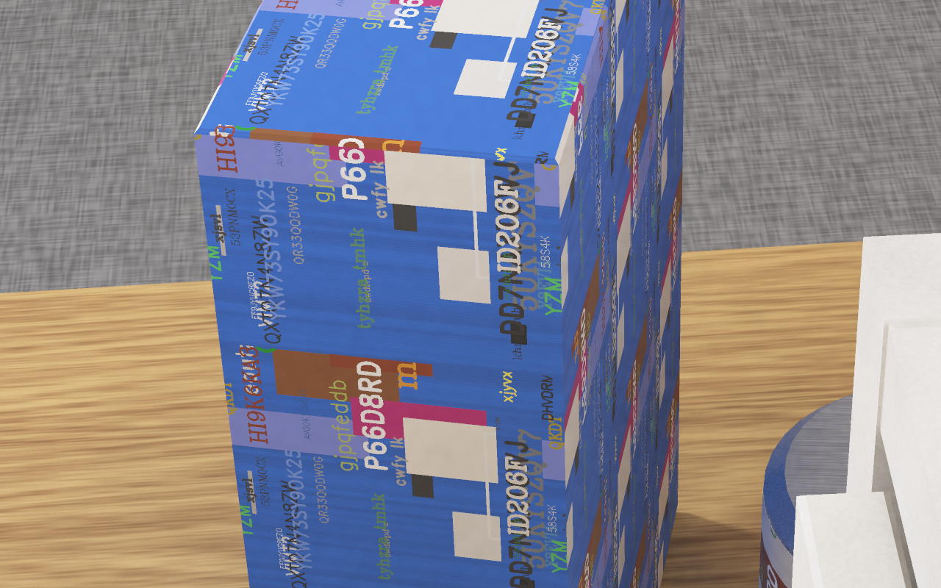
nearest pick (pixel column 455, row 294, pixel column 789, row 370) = Pixel column 455, row 294.
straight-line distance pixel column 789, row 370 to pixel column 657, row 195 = 16.8 cm.
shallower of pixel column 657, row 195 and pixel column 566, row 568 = Pixel column 566, row 568.
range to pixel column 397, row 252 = 45.3 cm.
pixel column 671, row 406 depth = 64.8 cm.
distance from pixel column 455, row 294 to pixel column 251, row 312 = 3.9 cm.
